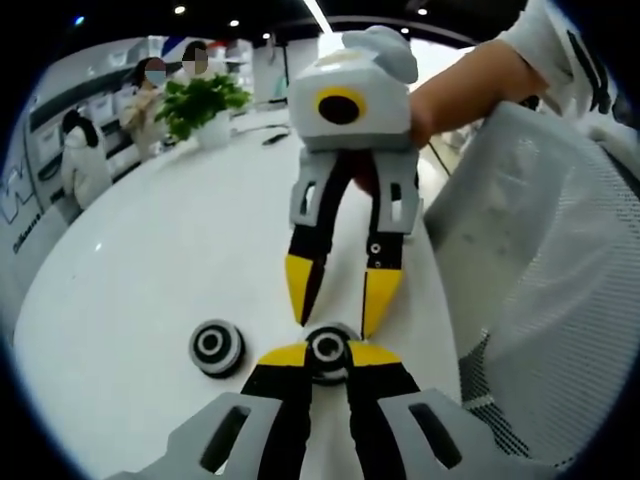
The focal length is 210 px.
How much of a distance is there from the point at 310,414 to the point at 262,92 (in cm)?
480.3

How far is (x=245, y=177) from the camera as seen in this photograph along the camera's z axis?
368mm

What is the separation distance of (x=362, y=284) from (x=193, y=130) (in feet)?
2.471

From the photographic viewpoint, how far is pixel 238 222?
10.04 inches

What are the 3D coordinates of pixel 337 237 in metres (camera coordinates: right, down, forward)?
(0.013, -0.008, 0.225)

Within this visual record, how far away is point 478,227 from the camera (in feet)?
0.616

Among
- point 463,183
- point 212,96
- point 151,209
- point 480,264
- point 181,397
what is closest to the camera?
point 181,397

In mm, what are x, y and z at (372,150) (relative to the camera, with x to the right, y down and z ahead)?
(32, -64, 132)

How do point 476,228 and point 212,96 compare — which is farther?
point 212,96

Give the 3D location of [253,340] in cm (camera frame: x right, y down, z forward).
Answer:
(-5.4, 7.1, 14.2)

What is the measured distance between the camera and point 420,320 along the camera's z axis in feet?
0.488

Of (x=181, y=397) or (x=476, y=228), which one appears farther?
(x=476, y=228)

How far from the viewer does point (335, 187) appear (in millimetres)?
154

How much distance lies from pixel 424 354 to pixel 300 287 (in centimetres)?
10.3

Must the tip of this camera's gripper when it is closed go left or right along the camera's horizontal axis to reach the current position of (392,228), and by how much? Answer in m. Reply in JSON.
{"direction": "right", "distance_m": 0.039}

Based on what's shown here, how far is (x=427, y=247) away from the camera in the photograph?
21.0cm

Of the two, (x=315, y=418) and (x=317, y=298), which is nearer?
(x=315, y=418)

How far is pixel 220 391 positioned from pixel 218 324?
0.051 metres

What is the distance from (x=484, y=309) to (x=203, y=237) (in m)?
0.331

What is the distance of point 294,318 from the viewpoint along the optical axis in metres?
0.157

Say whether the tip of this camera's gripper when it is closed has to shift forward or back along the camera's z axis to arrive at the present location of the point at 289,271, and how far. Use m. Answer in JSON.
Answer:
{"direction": "forward", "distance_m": 0.030}

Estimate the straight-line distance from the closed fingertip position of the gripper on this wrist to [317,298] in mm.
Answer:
57

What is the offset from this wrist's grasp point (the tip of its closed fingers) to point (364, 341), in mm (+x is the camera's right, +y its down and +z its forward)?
(25, 11, 24)

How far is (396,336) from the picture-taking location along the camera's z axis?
5.54 inches

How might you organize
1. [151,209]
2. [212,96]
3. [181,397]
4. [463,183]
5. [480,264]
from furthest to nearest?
[212,96], [151,209], [463,183], [480,264], [181,397]

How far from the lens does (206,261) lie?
20.5 centimetres

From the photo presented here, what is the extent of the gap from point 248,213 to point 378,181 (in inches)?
7.68
